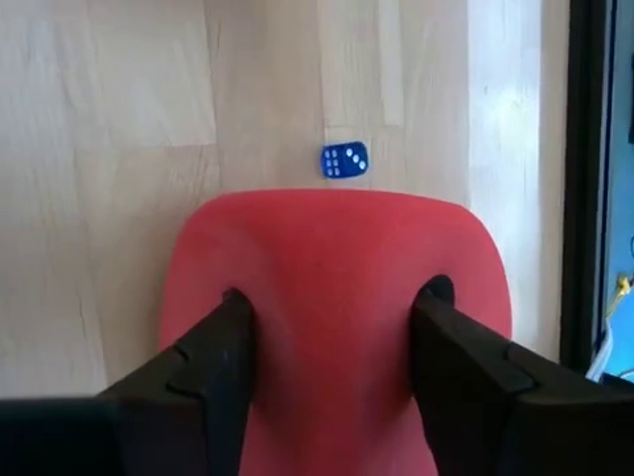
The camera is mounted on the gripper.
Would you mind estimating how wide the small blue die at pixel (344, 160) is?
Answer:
The small blue die at pixel (344, 160): about 0.013 m.
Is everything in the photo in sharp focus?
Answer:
No, the gripper fingers and the red object close to the camera look blurry.
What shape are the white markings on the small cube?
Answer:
Dots
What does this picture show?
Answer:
A gripper's dark fingers are at a large smooth red object on a light wooden surface, with a small blue die just beyond it.
